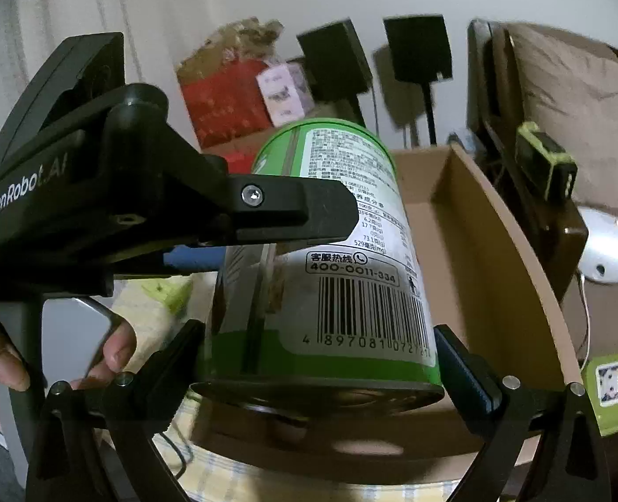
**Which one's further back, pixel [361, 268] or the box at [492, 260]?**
The box at [492, 260]

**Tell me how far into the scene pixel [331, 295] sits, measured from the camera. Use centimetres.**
7.6cm

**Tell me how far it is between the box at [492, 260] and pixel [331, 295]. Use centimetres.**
21.7cm

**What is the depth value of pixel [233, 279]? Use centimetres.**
9.0cm

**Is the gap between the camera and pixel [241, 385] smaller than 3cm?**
Nope

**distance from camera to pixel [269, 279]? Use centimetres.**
8.1cm

